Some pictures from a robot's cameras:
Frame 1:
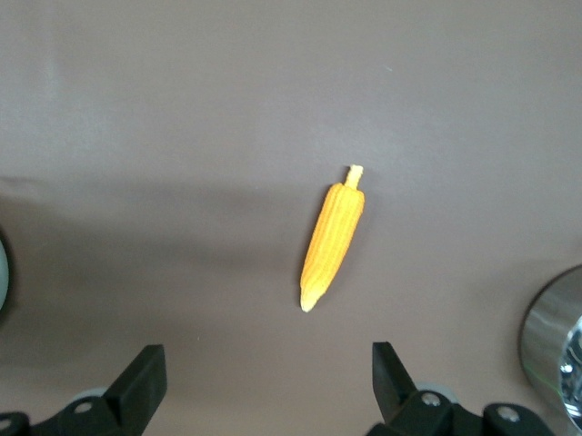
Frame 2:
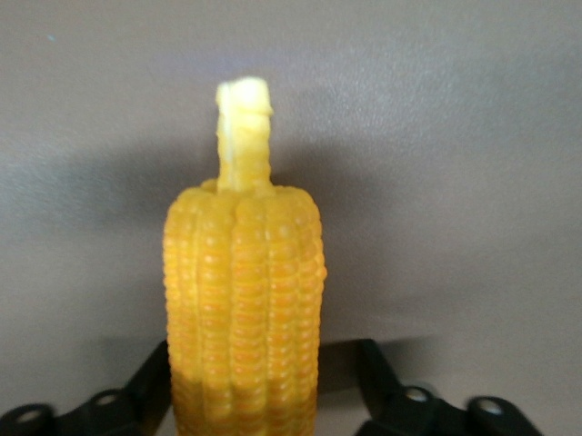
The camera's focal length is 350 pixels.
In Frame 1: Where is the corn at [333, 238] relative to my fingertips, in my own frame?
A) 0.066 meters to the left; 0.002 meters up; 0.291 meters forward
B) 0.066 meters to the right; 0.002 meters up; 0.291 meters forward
B
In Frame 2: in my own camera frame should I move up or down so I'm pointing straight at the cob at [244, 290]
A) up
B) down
A
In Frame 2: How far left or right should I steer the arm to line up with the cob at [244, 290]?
0.004 meters to the left
